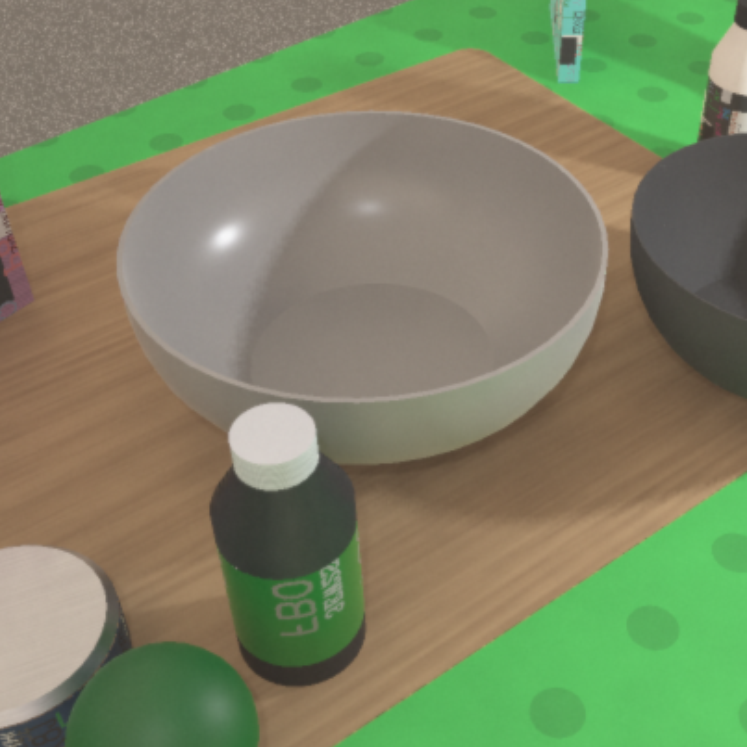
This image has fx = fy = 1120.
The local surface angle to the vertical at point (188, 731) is 54°.
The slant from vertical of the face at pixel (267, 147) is 3°.
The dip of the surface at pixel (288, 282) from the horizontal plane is 32°.
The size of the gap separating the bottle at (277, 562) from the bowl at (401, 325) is 2.3cm.
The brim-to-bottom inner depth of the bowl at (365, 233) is 7.9cm.
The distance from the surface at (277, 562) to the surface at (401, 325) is 23.2cm.
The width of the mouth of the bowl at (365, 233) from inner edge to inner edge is 22.5cm.
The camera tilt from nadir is 47°.
